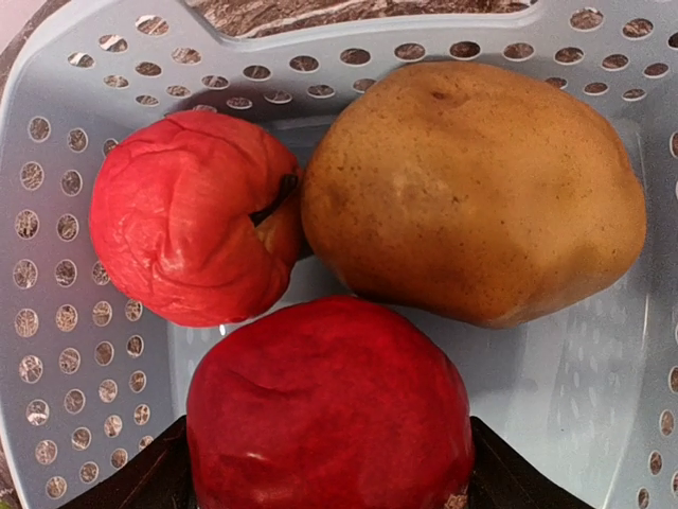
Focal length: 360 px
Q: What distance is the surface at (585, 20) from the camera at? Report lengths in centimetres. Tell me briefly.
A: 5.9 cm.
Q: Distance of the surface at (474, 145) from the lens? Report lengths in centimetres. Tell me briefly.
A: 6.3 cm from the camera.
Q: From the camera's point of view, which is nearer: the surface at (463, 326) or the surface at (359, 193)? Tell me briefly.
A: The surface at (359, 193), it seems.
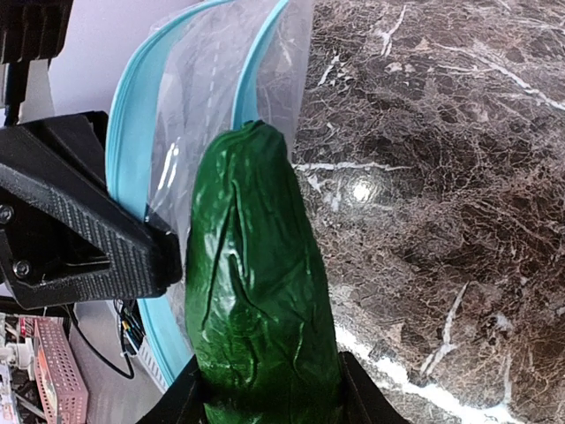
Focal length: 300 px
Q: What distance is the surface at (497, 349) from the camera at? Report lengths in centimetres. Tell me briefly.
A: 15.0 cm.
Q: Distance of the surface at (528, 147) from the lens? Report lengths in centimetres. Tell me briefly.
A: 15.9 cm from the camera.
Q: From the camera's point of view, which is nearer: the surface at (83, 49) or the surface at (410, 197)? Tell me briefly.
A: The surface at (410, 197), it seems.
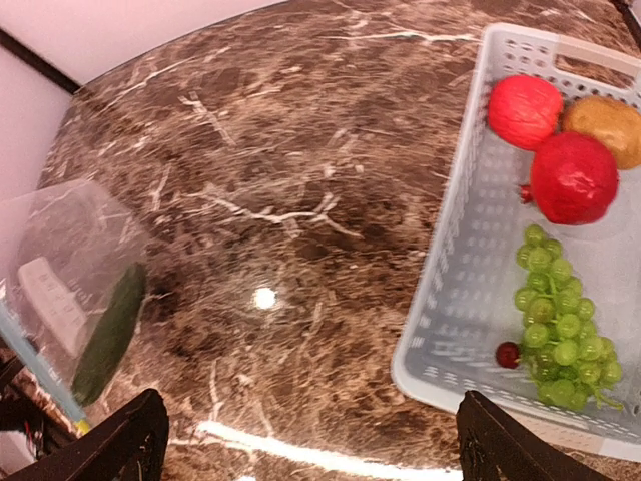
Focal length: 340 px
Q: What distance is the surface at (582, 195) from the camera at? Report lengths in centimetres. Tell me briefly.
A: 18.4 cm.
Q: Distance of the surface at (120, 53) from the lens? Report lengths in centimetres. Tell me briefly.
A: 61.2 cm from the camera.
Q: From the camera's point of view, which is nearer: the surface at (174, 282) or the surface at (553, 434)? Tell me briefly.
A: The surface at (553, 434), it seems.
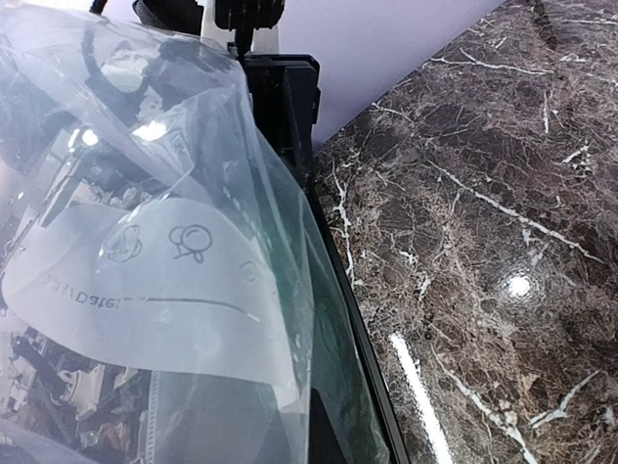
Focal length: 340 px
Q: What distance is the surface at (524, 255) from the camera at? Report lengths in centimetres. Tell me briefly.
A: 28.3 cm.
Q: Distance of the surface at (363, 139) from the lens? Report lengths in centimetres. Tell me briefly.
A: 59.7 cm from the camera.
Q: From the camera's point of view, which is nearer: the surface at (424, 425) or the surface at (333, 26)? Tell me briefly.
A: The surface at (424, 425), it seems.
